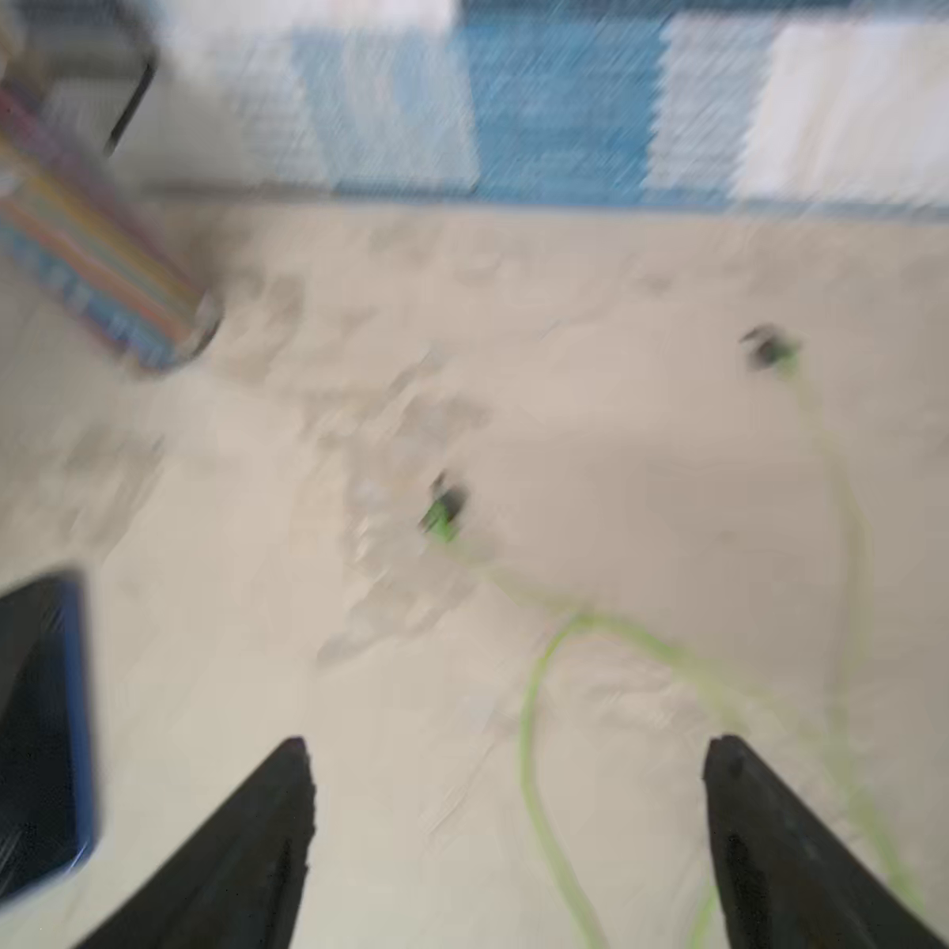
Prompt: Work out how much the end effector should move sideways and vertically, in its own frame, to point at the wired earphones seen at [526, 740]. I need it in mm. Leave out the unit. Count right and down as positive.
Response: (6, 138)

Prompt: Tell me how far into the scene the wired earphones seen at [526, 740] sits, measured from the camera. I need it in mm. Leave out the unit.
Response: 260

